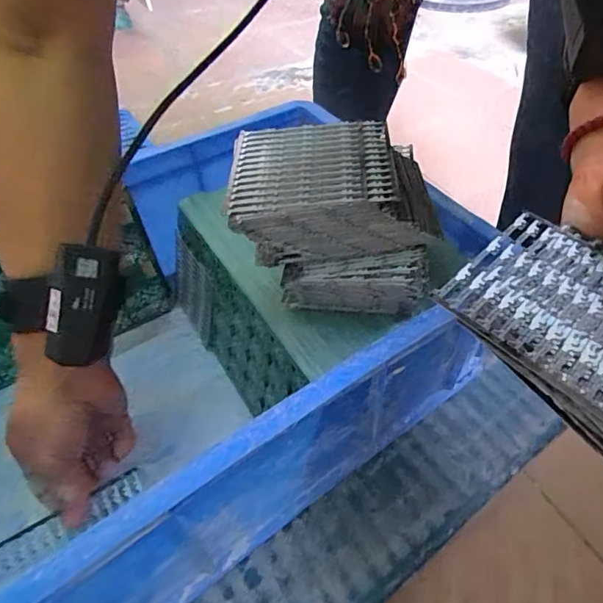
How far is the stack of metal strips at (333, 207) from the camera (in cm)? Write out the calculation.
Edges: (226, 219), (436, 219)
True size ≈ 16.0 cm
Size in the image = 436 − 226 = 210 px
Focal length ≈ 470 px
Depth = focal length × true size / size in the image = 470 × 16.0 / 210 = 35.8 cm
